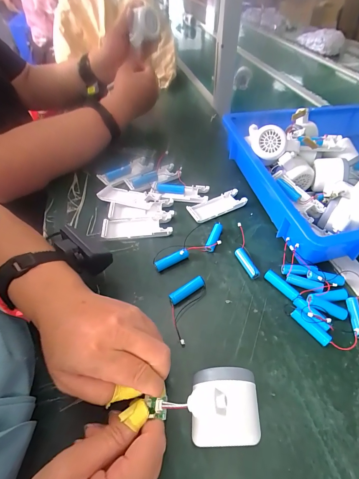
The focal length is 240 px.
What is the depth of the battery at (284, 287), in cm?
33.2
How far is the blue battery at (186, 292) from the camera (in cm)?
32.3
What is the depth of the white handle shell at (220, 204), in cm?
43.2
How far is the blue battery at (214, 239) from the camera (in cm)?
38.5
